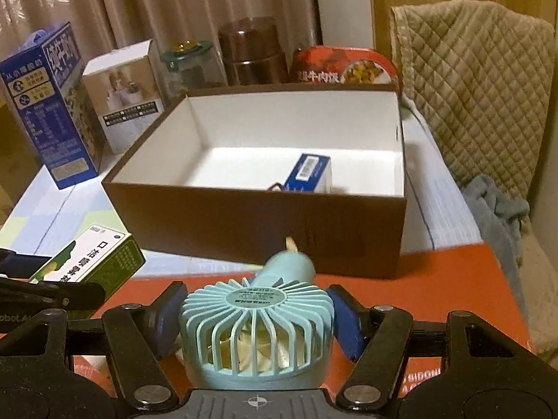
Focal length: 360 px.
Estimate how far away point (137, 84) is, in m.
0.598
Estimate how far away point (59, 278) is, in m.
0.224
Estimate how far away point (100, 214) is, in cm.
54.7
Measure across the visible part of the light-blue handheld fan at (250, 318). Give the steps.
Actual span ~ 5.2 cm
Endpoints: (179, 320), (334, 316)
Apparent span = sqrt((334 - 179)**2 + (320 - 316)**2) = 155 px
